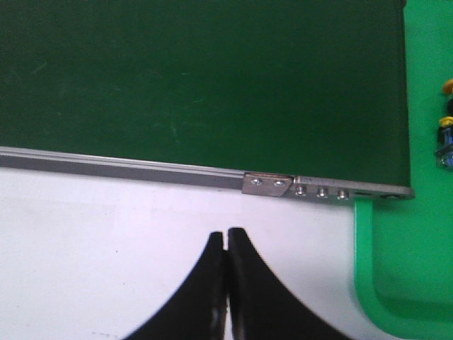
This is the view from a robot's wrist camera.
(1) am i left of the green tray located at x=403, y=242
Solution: yes
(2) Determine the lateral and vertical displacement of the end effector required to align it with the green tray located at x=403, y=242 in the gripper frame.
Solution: right 5.6 inches / down 3.6 inches
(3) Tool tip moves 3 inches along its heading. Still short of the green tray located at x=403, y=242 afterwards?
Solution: yes
